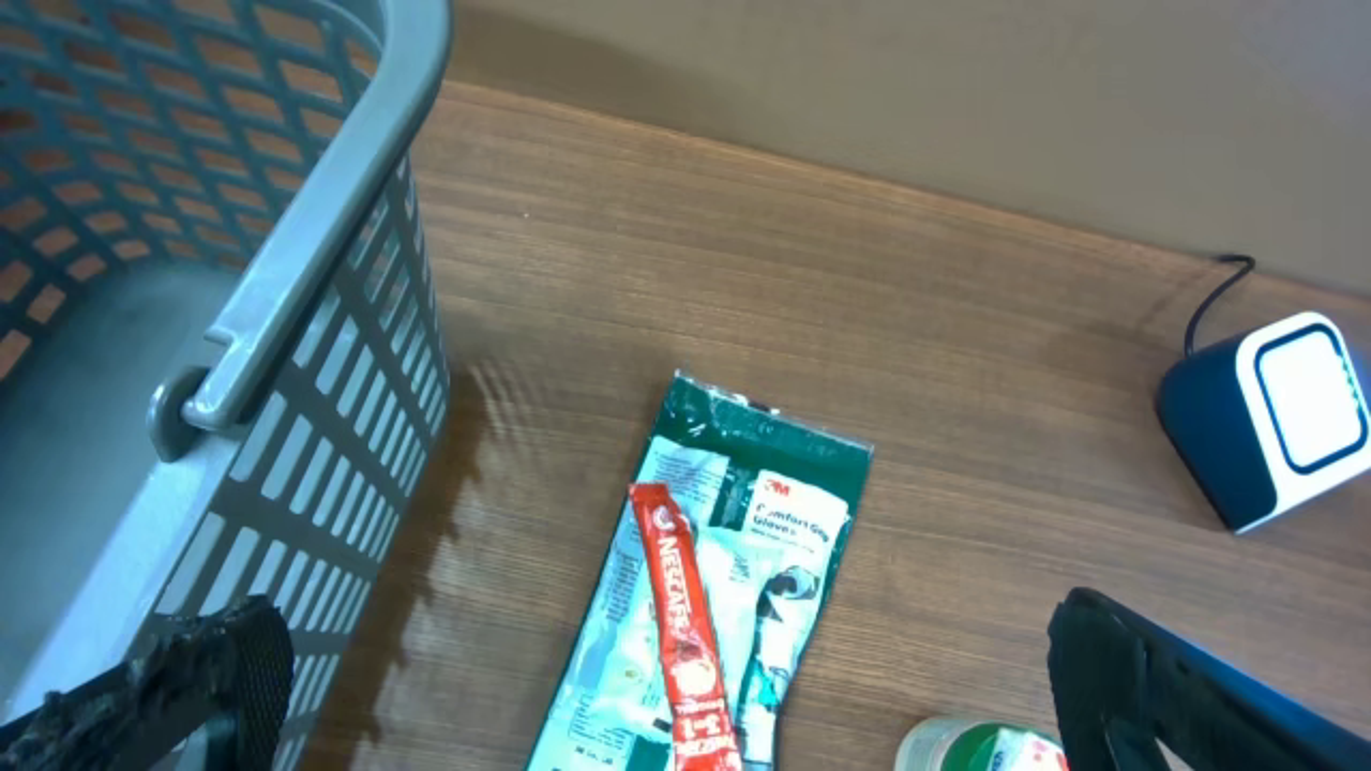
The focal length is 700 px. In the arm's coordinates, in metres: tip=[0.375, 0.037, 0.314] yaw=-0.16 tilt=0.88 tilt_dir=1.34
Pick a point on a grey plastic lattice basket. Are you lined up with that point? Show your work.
Grey plastic lattice basket: pixel (226, 365)
Where the gripper would land if lowered vertically: (628, 678)
Gap right in the image ≈ -0.101 m
Gap up in the image ≈ 0.059 m
Image right, in the arm's axes = (cos(yaw), sin(yaw)) = (cos(-0.16), sin(-0.16)) = (0.987, -0.159)
Image up, in the arm's axes = (-sin(yaw), cos(yaw)) = (0.159, 0.987)
Move = gap right * image right + gap up * image up = -0.101 * (0.987, -0.159) + 0.059 * (0.159, 0.987) = (-0.090, 0.074) m
Target = tip + move = (0.375, 0.037) + (-0.090, 0.074) = (0.285, 0.111) m
Distance to move = sqrt((-0.090)^2 + 0.074^2) = 0.117 m
Lined up (within 0.02 m)? 0.117 >= 0.02, so no
